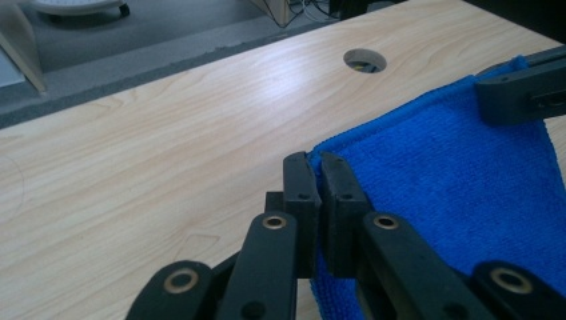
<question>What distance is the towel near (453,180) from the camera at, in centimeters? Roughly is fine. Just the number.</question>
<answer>14</answer>
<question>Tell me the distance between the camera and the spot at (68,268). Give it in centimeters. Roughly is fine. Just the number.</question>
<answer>18</answer>
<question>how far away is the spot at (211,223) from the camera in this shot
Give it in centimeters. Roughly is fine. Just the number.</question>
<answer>20</answer>
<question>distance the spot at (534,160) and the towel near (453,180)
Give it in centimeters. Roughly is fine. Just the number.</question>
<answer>5</answer>
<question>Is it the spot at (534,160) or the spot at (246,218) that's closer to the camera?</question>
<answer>spot at (534,160)</answer>
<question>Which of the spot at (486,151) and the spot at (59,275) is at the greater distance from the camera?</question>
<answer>spot at (59,275)</answer>
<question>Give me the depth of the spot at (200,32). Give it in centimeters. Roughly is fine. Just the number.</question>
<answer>145</answer>
